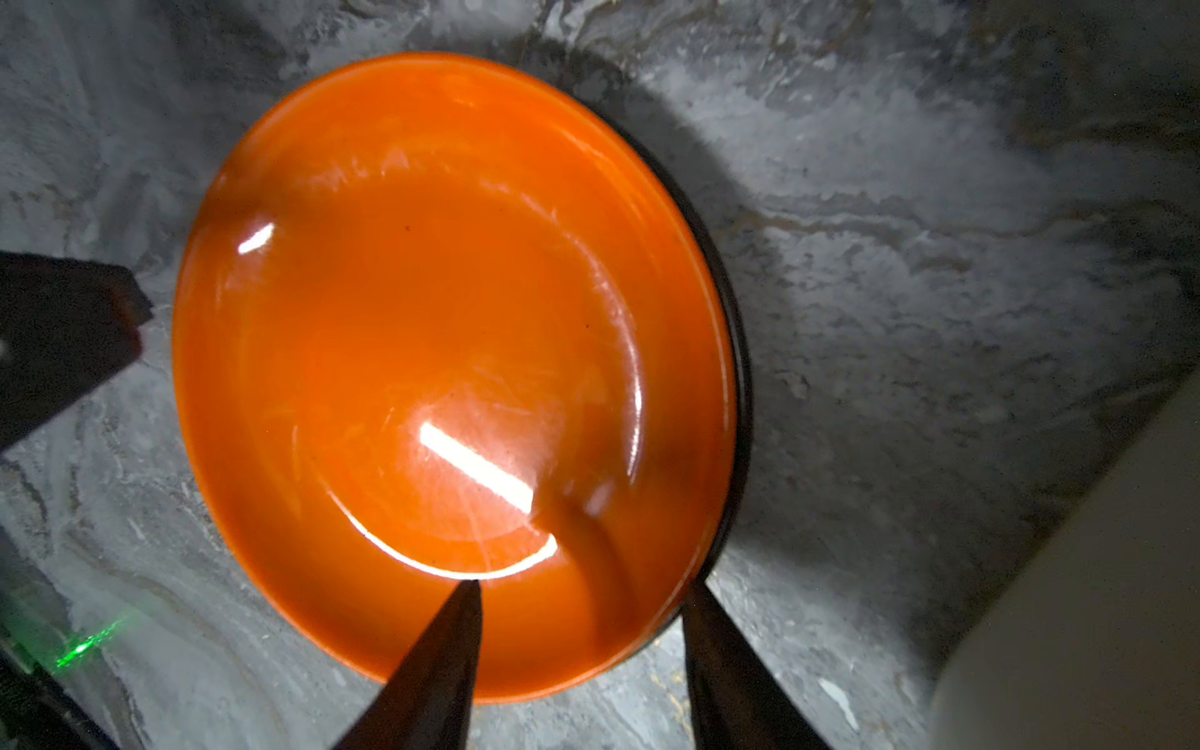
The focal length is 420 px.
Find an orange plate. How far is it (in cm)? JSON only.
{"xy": [456, 363], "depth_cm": 11.6}
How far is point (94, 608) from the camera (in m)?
0.194
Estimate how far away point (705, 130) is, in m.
0.101
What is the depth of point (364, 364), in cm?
12.2
